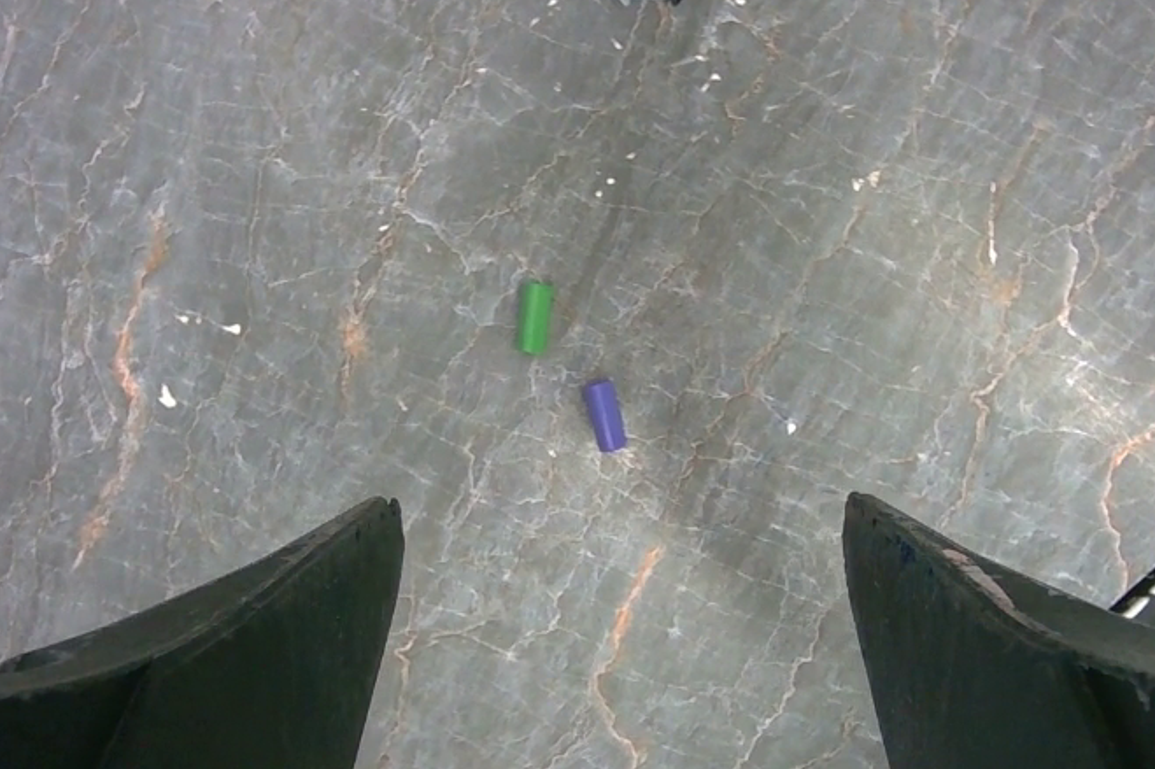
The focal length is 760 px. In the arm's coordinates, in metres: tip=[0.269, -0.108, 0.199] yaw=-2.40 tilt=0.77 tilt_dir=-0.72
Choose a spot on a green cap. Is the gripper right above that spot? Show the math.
Green cap: pixel (535, 316)
Where the gripper would land: (667, 407)
Offset right in the image ≈ -0.056 m
Offset up in the image ≈ 0.040 m
Image right, in the arm's axes = (cos(yaw), sin(yaw)) = (cos(-2.40), sin(-2.40)) = (-0.737, -0.675)
Image up, in the arm's axes = (-sin(yaw), cos(yaw)) = (0.675, -0.737)
Move = offset right * image right + offset up * image up = -0.056 * (-0.737, -0.675) + 0.040 * (0.675, -0.737) = (0.068, 0.008) m
New position = tip + move = (0.269, -0.108) + (0.068, 0.008) = (0.337, -0.100) m
Length of the move = sqrt(0.068^2 + 0.008^2) = 0.068 m
Lined up (within 0.02 m)? 0.068 >= 0.02, so no
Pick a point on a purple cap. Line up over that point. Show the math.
Purple cap: pixel (603, 414)
Where the gripper would land: (667, 407)
Offset right in the image ≈ -0.027 m
Offset up in the image ≈ -0.003 m
Image right, in the arm's axes = (cos(yaw), sin(yaw)) = (cos(-2.40), sin(-2.40)) = (-0.737, -0.675)
Image up, in the arm's axes = (-sin(yaw), cos(yaw)) = (0.675, -0.737)
Move = offset right * image right + offset up * image up = -0.027 * (-0.737, -0.675) + (-0.003) * (0.675, -0.737) = (0.018, 0.020) m
New position = tip + move = (0.269, -0.108) + (0.018, 0.020) = (0.287, -0.088) m
Length of the move = sqrt(0.018^2 + 0.020^2) = 0.027 m
Lined up before moving (within 0.02 m)? 0.027 >= 0.02, so no
